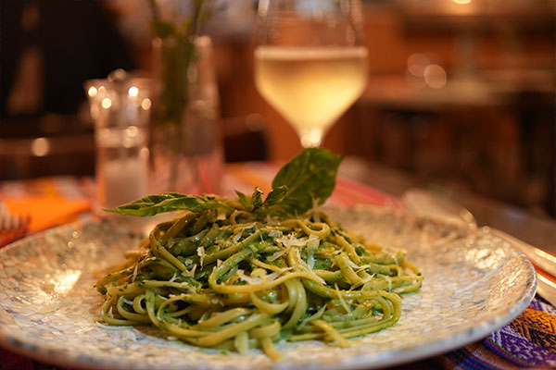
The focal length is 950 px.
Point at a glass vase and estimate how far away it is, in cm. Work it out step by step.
Location: (184, 119)
Opposite edges: (184, 45), (186, 191)
Size in pixels = √((186 - 184)² + (191 - 45)²) = 146 px
Real size ≈ 10.9 cm
Distance from the camera = focal length · real size / size in pixels = 950 · 10.9 / 146 = 70.9 cm
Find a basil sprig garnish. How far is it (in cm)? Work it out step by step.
Location: (277, 202)
Opposite edges: (108, 211), (334, 178)
Size in pixels = √((334 - 108)² + (211 - 178)²) = 228 px
Real size ≈ 13.1 cm
Distance from the camera = focal length · real size / size in pixels = 950 · 13.1 / 228 = 54.6 cm
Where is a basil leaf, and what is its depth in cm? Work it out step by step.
Location: (167, 204)
Opposite edges: (105, 210), (227, 205)
Size in pixels = √((227 - 105)² + (210 - 205)²) = 122 px
Real size ≈ 6.1 cm
Distance from the camera = focal length · real size / size in pixels = 950 · 6.1 / 122 = 47.5 cm
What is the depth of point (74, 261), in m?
0.554
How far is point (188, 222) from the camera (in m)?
0.506
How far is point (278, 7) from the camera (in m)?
0.711
